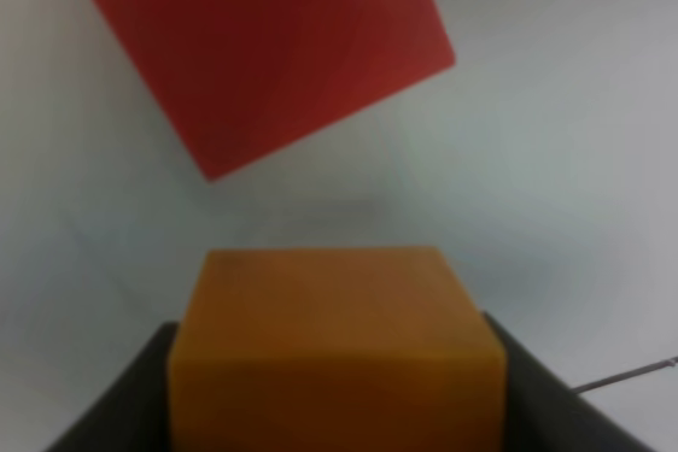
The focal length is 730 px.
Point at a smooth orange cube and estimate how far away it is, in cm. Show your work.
Pixel: (311, 352)
Opposite edges: (171, 353), (503, 353)
Apparent size = 503 - 171 = 332 px
Real size ≈ 4.3 cm
Depth = focal length · real size / apparent size = 730 · 4.3 / 332 = 9.5 cm
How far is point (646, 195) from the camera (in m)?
0.162
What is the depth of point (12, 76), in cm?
13.6
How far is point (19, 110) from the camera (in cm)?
13.9
